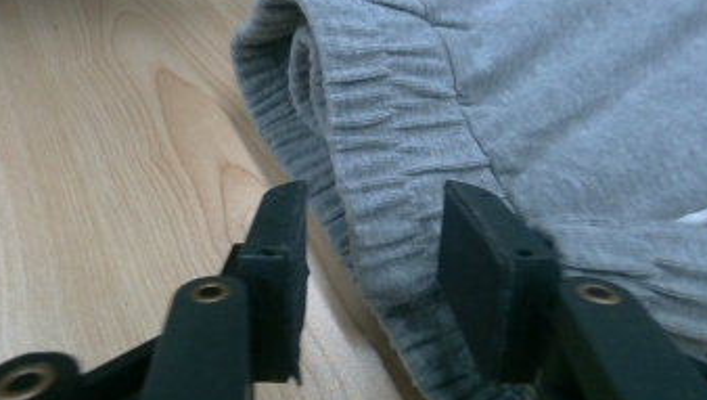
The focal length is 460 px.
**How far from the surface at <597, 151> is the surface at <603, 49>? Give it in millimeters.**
around 37 mm

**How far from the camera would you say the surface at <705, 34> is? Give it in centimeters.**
around 12.8 cm

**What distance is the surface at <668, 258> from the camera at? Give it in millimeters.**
around 89 mm

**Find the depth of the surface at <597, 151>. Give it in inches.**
around 4.3 in

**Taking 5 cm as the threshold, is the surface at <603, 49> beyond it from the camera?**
yes

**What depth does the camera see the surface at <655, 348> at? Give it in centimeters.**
around 5.7 cm

